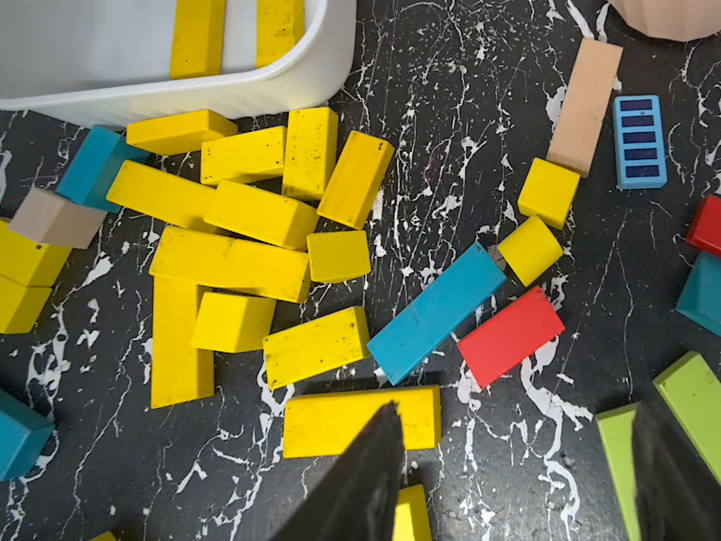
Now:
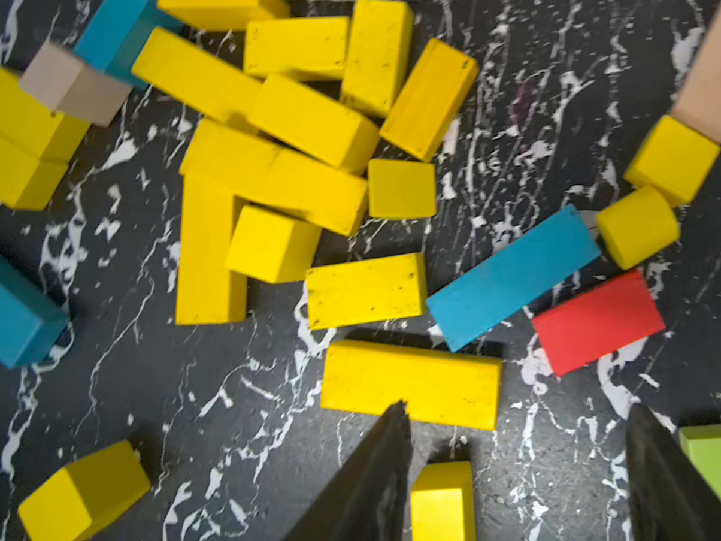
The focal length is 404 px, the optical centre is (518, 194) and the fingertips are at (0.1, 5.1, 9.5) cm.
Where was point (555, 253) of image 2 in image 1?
[468, 284]
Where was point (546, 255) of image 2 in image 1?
[461, 287]
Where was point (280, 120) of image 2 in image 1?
[232, 216]
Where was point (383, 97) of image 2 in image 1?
[317, 183]
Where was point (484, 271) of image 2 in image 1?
[412, 310]
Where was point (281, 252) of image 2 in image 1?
[239, 324]
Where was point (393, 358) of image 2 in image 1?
[343, 400]
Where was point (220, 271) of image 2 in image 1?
[188, 353]
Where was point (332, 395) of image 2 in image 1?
[294, 445]
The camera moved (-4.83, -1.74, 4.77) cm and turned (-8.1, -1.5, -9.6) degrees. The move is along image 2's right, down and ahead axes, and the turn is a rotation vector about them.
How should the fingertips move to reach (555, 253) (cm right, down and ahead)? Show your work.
In image 1: (468, 284)
Lens distortion: small
Without the rotation = (468, 284) rotated by (8.1, 1.5, 9.6) degrees = (470, 217)
Shift in x = 470 - 555 = -85 px
Pixels from centre = 470 - 518 = -48 px
Depth = (focal length · move right - pixels from centre · move ahead) / shift = (404 · (-4.83) - (-48) · 4.77) / (-85) = (-1951.32 - (-228.96)) / (-85) = -1722.36 / (-85) = 20.3 cm
Right of the camera ≈ 1.8 cm
Down from the camera ≈ 2.7 cm
From the fingertips = (right, down, depth) - fingertips = (1.8, 2.7, 20.3) - (0.1, 5.1, 9.5) = (1.7, -2.4, 10.8) cm
Would closing now pinch that exact spot? no
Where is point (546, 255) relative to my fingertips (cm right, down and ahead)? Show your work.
In image 1: (461, 287)
Lens distortion: small
Without the rotation = (461, 287) rotated by (8.1, 1.5, 9.6) degrees = (463, 219)
Shift in x = 463 - 546 = -83 px
Pixels from centre = 463 - 518 = -55 px
Depth = (focal length · move right - pixels from centre · move ahead) / shift = (404 · (-4.83) - (-55) · 4.77) / (-83) = (-1951.32 - (-262.35)) / (-83) = -1688.97 / (-83) = 20.3 cm
Right of the camera ≈ 1.4 cm
Down from the camera ≈ 2.9 cm
From the fingertips = (right, down, depth) - fingertips = (1.4, 2.9, 20.3) - (0.1, 5.1, 9.5) = (1.3, -2.2, 10.8) cm
Would closing now pinch that exact spot? no
